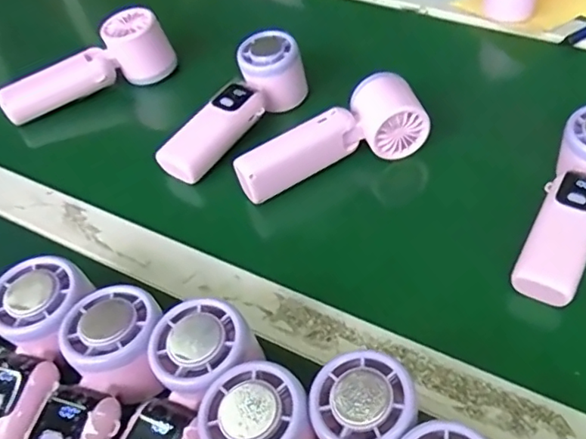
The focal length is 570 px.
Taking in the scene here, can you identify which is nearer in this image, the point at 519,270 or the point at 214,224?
the point at 519,270

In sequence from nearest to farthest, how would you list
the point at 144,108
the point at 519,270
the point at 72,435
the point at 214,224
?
the point at 72,435 < the point at 519,270 < the point at 214,224 < the point at 144,108

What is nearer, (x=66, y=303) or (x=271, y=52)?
(x=66, y=303)

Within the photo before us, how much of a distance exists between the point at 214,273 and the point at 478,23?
1.344 feet

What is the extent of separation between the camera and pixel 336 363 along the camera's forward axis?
30.4 cm

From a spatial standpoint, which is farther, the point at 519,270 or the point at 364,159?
the point at 364,159

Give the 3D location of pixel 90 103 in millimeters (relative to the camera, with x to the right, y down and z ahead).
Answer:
(-200, -117, 621)

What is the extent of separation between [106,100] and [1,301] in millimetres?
301

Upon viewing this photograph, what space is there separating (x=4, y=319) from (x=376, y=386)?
0.230 meters

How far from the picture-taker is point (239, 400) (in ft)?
0.977

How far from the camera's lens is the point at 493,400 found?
32.7 cm

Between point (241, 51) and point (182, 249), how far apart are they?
0.202m

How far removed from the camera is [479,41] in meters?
0.620

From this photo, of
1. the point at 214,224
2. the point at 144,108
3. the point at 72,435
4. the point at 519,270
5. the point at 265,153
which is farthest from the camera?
the point at 144,108

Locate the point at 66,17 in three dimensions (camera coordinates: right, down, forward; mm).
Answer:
(-336, -307, 948)

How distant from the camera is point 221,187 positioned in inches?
20.48

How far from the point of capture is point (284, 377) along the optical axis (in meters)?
0.303

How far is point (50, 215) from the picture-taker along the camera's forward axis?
50.6 centimetres

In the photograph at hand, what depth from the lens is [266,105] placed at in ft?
1.808

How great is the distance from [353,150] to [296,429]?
0.273 m

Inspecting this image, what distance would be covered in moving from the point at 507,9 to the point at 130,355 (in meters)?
0.527

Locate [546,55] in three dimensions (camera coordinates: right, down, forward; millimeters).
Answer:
(272, -178, 583)

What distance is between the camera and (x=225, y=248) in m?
0.518
